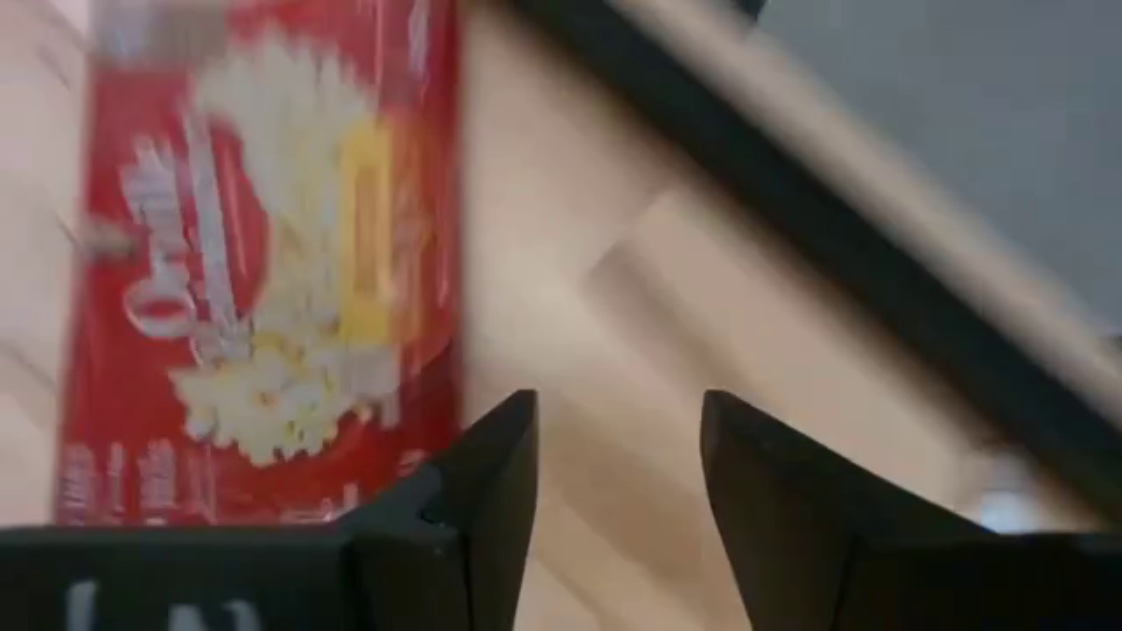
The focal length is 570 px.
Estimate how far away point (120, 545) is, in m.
0.034
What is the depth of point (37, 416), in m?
0.162
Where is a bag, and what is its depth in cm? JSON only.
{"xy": [265, 279], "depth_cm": 15.4}
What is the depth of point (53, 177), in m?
0.173
